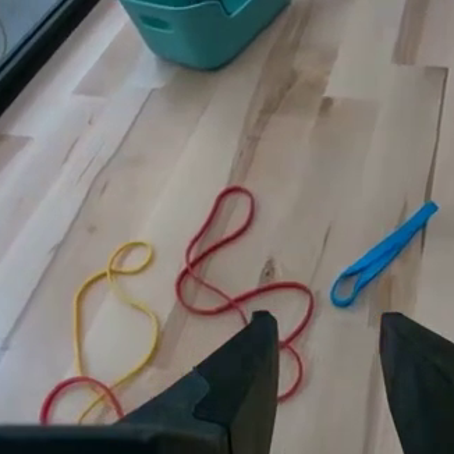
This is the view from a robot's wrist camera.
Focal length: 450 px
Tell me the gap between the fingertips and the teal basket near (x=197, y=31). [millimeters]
Looks like 307 mm.
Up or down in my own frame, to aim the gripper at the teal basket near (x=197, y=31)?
It's up.
